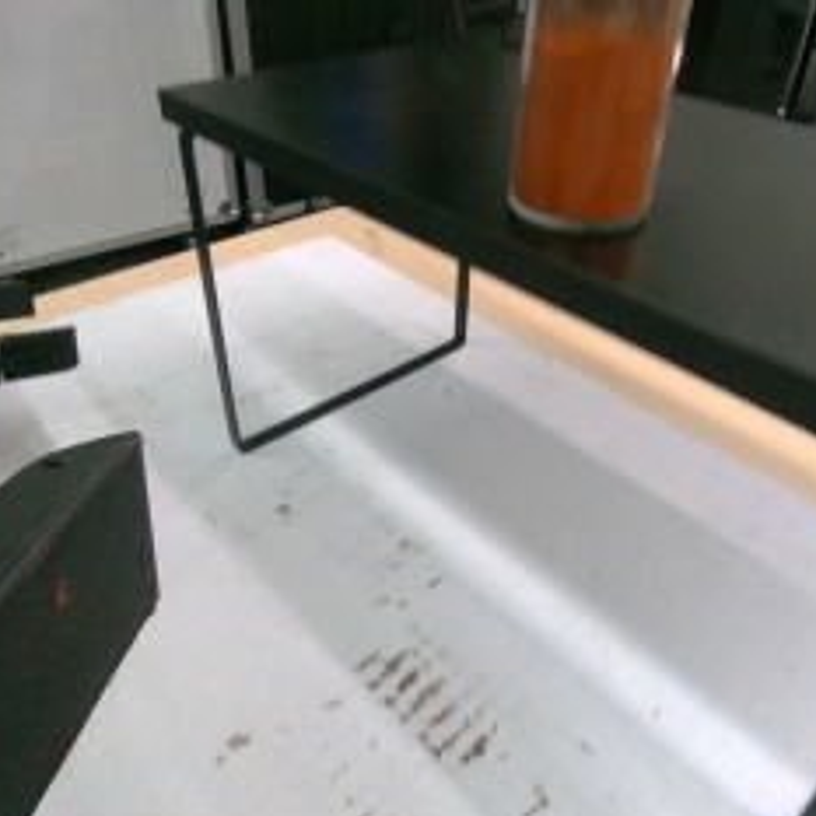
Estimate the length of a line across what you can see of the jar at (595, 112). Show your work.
Actual size ≈ 4.1 cm
Edges: (522, 104), (662, 120)
Size in the image = √((662 − 522)² + (120 − 104)²) = 141 px
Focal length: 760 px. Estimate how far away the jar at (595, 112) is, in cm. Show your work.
Depth = focal length × actual size / size in the image = 760 × 4.1 / 141 = 22.1 cm
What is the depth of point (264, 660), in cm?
36.5
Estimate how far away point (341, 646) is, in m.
0.371
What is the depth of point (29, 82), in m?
1.702
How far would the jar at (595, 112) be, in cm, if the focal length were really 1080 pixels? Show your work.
Depth = focal length × actual size / size in the image = 1080 × 4.1 / 141 = 31.4 cm
